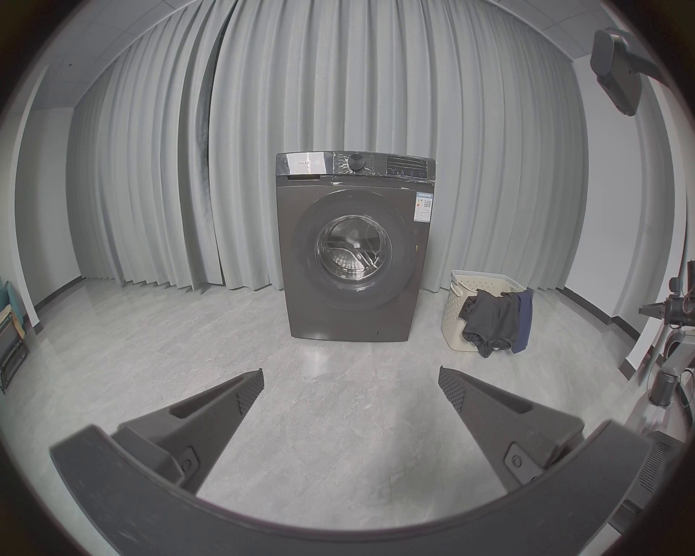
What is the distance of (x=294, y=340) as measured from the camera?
0.912 m

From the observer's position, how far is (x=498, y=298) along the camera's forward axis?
67.8cm

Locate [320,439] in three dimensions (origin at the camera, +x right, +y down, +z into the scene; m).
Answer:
(-0.084, 0.511, 0.481)

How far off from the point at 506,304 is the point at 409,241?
20.67 inches

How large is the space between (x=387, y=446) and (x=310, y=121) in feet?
5.338

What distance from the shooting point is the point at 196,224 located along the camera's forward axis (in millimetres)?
1149

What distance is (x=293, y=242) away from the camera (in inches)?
27.11

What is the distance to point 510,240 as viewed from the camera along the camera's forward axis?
4.253ft

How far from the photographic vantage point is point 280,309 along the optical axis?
1160 millimetres

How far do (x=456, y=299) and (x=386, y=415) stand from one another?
59.9 centimetres

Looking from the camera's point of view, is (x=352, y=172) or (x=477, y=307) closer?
(x=352, y=172)

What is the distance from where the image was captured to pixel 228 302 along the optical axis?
3.936 feet

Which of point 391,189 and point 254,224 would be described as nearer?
point 391,189

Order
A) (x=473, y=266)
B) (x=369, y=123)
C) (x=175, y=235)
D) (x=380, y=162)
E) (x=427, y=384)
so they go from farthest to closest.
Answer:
(x=473, y=266), (x=175, y=235), (x=369, y=123), (x=427, y=384), (x=380, y=162)

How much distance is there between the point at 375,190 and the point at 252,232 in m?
0.961

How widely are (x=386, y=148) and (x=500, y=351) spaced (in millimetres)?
1343

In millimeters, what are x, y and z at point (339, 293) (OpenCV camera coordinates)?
(-30, 63, 786)

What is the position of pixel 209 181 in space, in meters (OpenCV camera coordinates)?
(-0.926, -0.654, 1.014)

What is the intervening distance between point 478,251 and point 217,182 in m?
1.971

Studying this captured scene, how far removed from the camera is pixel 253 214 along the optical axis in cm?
118.1

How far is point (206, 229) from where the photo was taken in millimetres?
1161

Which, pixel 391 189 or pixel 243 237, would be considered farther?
pixel 243 237

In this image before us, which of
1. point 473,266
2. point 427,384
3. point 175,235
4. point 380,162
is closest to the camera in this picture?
point 380,162
